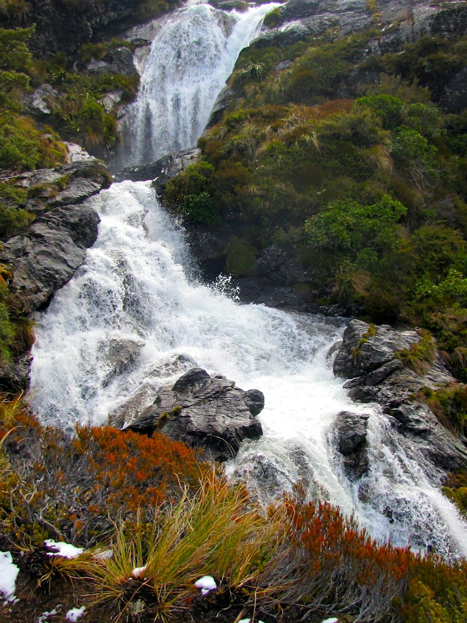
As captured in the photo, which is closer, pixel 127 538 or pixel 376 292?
pixel 127 538

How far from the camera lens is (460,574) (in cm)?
342

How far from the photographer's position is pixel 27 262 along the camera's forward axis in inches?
406

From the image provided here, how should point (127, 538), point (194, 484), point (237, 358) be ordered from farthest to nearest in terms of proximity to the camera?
point (237, 358)
point (194, 484)
point (127, 538)

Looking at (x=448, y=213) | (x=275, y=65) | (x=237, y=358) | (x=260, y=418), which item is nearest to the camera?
(x=260, y=418)

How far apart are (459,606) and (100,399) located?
7225mm

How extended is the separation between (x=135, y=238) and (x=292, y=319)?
556 cm

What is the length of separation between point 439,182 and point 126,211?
10.6 m

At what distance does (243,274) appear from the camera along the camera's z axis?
43.0ft

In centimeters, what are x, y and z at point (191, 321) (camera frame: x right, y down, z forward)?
(-115, 27, 1130)

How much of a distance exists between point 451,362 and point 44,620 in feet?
28.5

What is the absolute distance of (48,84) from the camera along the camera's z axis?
19736 mm

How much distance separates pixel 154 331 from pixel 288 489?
614 cm

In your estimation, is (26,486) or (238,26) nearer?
(26,486)

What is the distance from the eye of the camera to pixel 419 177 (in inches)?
529

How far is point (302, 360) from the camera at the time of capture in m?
10.0

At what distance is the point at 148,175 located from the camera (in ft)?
54.6

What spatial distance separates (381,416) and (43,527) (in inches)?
224

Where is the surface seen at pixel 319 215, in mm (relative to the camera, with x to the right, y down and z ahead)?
(2541, -2805, 12005)

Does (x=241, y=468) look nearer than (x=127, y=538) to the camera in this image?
No

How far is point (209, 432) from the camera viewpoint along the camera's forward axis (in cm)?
675

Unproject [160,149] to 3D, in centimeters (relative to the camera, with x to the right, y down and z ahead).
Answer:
(-376, -840, 2161)

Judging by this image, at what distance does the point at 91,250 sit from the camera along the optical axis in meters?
11.8
